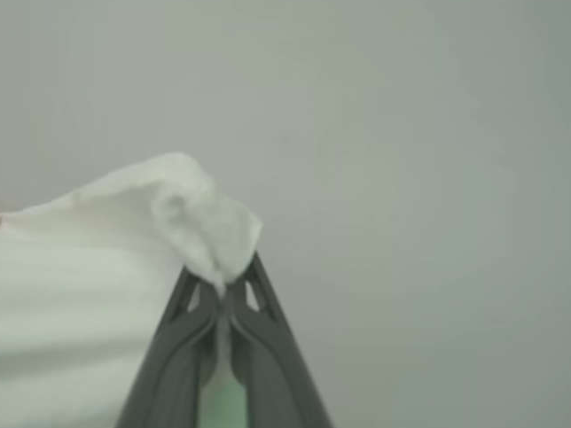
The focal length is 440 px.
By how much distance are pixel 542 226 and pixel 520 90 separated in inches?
4.31

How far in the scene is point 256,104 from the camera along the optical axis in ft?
1.111

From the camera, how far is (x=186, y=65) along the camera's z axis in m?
0.334

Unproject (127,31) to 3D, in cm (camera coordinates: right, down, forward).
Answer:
(-12.4, -14.4, 32.9)

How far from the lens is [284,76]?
34.2 centimetres

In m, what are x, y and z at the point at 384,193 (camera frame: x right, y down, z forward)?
(0.076, -0.016, 0.356)

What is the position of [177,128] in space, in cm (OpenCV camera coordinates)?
(-8.3, -6.6, 32.6)

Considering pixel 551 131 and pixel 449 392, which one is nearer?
pixel 551 131

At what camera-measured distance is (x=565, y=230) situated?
38.3 centimetres

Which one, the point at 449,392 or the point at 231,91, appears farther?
the point at 449,392

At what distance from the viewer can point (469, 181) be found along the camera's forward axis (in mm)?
362

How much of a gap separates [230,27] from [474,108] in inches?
7.79

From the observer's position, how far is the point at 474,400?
42.2cm

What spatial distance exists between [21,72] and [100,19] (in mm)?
76

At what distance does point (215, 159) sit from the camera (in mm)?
332

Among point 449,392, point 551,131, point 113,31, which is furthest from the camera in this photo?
point 449,392

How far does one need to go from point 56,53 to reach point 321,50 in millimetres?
209

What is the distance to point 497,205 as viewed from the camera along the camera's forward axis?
1.212 feet

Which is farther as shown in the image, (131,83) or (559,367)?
(559,367)

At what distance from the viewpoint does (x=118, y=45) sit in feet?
1.081

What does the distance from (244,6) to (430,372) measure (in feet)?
1.152

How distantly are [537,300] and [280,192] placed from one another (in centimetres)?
24.4

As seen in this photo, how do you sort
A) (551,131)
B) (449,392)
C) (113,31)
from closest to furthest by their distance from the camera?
(113,31) < (551,131) < (449,392)
